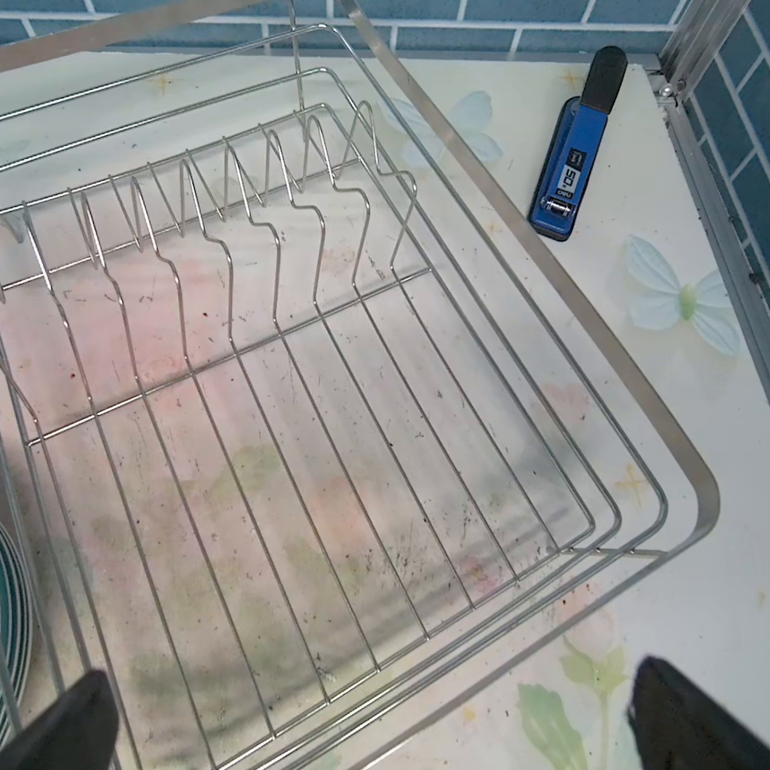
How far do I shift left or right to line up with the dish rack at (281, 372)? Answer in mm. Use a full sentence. The horizontal offset in the image from the tool tip to the dish rack at (281, 372) is 56 mm left.
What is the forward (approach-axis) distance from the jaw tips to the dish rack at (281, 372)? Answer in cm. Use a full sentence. To be level with the dish rack at (281, 372), the gripper must still advance 27.0 cm.
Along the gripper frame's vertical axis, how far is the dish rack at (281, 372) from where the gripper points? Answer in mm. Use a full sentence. In the tool frame, the vertical correction needed to align with the dish rack at (281, 372) is 65 mm down.
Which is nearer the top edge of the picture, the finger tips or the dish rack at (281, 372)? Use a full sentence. The dish rack at (281, 372) is closer to the top edge than the finger tips.
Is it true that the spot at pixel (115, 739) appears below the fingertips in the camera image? Yes.
